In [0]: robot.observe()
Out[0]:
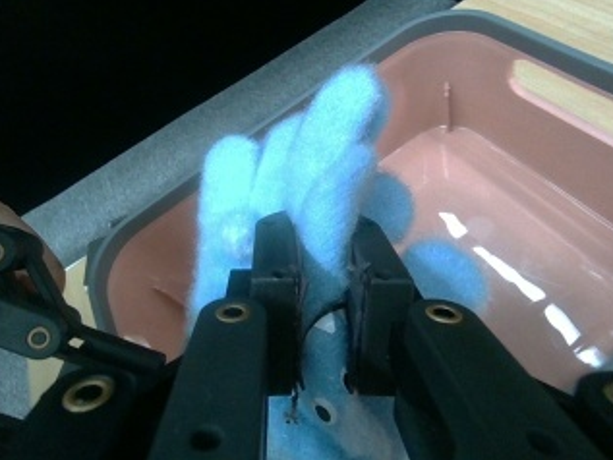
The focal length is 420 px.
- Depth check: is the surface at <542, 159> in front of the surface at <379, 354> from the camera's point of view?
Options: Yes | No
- No
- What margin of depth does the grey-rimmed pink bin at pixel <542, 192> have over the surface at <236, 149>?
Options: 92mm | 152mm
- 152mm
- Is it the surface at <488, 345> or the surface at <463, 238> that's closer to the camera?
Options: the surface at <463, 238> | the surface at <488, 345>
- the surface at <488, 345>
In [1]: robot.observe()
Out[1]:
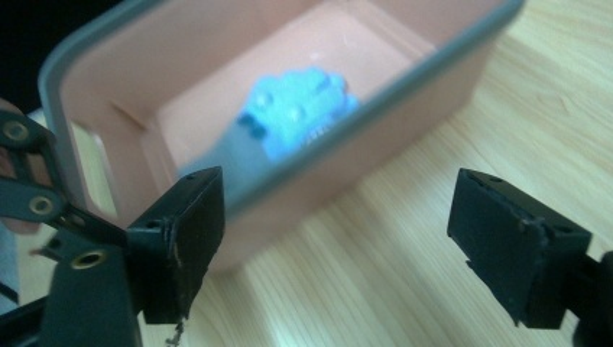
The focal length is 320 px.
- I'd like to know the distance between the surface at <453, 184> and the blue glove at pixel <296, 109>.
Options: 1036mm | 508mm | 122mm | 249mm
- 122mm
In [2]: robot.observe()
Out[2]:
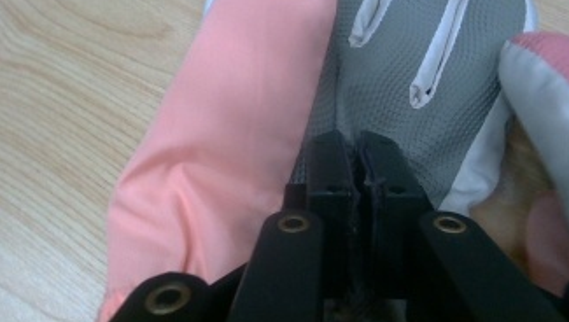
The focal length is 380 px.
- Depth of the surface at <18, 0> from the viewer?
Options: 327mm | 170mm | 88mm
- 170mm
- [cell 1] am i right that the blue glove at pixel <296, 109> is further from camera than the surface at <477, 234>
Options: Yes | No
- Yes
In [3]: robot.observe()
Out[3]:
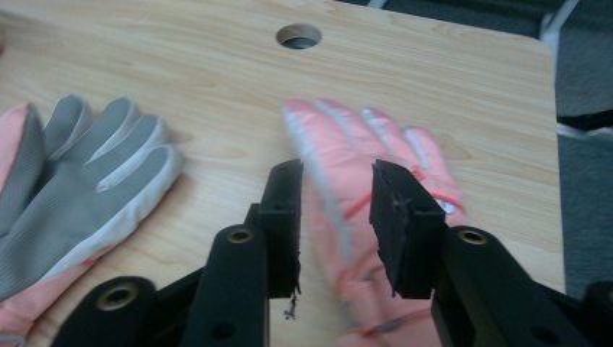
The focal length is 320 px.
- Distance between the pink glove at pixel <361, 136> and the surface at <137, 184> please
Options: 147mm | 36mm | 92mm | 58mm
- 147mm
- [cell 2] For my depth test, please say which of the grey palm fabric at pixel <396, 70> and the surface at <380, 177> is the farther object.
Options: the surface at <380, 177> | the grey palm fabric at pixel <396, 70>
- the grey palm fabric at pixel <396, 70>
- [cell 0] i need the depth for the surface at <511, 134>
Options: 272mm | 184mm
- 272mm
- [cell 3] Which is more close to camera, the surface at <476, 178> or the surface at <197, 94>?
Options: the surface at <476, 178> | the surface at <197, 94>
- the surface at <476, 178>
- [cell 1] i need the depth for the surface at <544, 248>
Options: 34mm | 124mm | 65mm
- 65mm
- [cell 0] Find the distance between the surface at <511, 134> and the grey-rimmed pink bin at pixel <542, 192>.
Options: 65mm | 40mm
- 40mm
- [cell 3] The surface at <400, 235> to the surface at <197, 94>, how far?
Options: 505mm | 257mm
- 257mm
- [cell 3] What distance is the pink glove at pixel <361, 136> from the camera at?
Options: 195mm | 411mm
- 195mm
